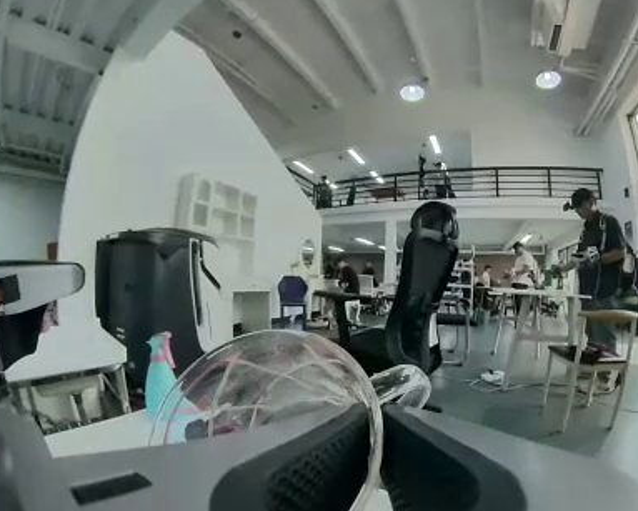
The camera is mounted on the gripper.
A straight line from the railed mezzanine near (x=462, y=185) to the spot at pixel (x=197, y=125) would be 5.69 m long.
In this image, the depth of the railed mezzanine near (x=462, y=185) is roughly 5.55 m.
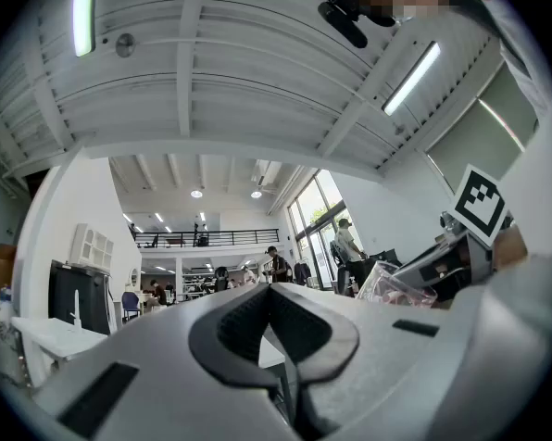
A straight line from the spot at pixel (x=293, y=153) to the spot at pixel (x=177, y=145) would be 1.46 m long.
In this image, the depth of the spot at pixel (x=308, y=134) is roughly 1.83 m.
